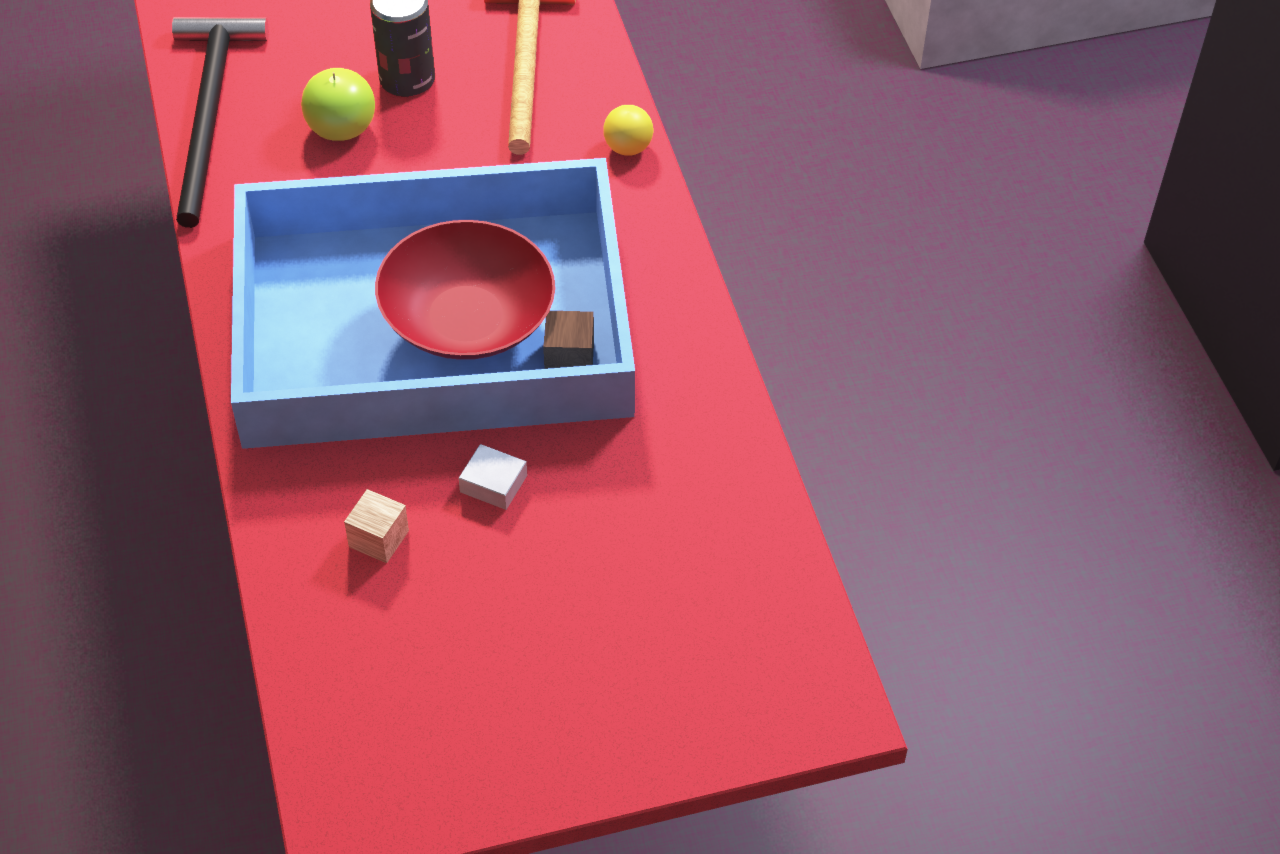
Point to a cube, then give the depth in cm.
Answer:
[376,526], 195.4 cm

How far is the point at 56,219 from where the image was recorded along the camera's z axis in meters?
3.268

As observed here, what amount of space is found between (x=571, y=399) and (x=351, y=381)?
0.238 m

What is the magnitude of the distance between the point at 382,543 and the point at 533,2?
2.628ft

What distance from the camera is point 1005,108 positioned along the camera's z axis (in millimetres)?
3443

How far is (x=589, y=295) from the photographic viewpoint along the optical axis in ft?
7.180

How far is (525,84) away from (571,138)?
86 millimetres

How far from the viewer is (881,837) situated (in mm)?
2619

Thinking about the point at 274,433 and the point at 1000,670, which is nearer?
the point at 274,433

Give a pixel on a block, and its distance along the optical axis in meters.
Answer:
[568,339], 2.086 meters

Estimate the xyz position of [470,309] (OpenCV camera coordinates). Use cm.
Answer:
(-17.8, -12.4, 214.4)

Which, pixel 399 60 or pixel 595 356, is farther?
pixel 399 60

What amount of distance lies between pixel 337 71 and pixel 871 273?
3.835ft

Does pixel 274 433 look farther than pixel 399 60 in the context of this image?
No

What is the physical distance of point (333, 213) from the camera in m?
2.220

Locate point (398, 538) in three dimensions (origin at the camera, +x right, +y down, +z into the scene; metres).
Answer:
(-0.235, 0.109, 1.984)

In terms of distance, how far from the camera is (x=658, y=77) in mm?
3482

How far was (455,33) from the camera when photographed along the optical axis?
8.022 ft

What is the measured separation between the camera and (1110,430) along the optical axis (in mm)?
3025
